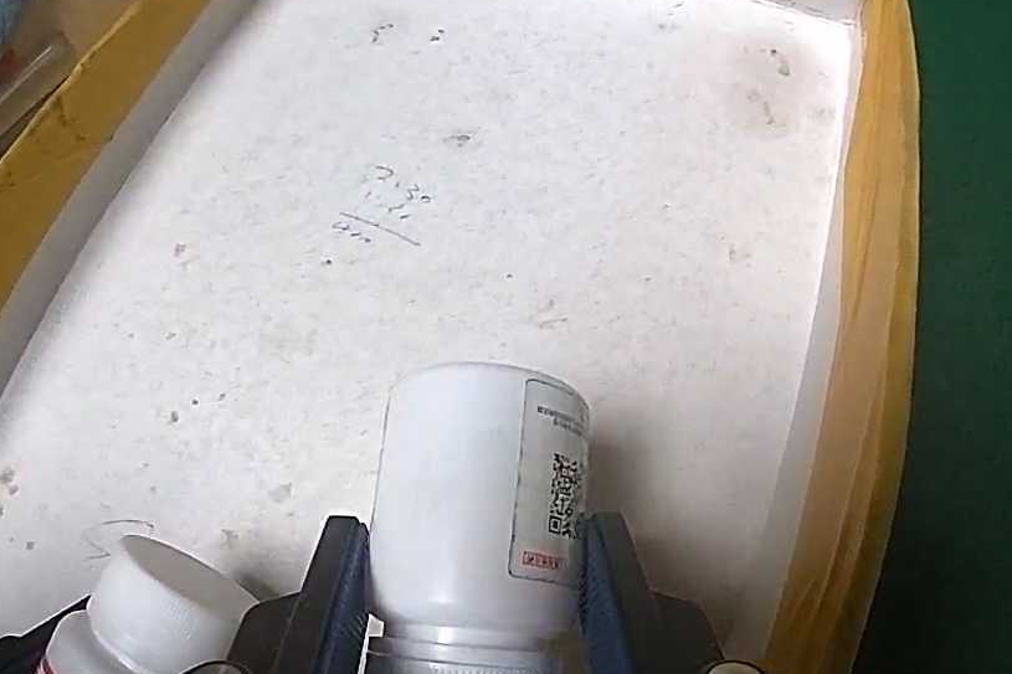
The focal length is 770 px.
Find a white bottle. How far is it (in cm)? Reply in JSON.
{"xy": [474, 535], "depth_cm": 10.1}
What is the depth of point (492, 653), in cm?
9.8
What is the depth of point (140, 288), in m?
0.175
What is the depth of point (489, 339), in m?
0.156
